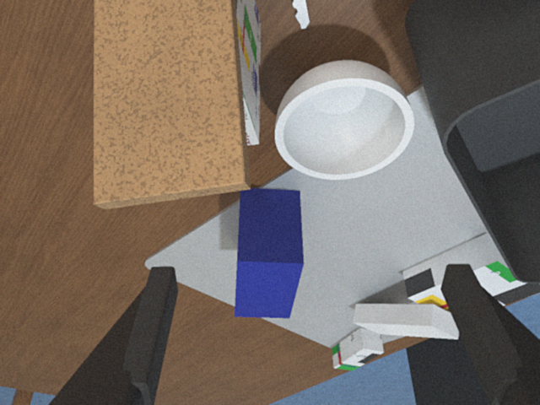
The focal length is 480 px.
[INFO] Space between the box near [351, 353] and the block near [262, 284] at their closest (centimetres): 19.8
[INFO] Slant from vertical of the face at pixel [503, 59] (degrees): 0
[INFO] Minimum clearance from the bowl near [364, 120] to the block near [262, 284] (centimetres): 6.2
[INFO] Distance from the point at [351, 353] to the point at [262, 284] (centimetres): 28.4
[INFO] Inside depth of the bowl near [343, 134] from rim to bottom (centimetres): 3.7
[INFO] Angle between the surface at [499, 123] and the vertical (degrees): 90
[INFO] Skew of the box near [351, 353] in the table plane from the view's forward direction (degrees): 24
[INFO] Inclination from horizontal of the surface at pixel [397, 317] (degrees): 90
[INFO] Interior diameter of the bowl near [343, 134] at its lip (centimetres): 7.1
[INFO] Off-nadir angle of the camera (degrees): 52
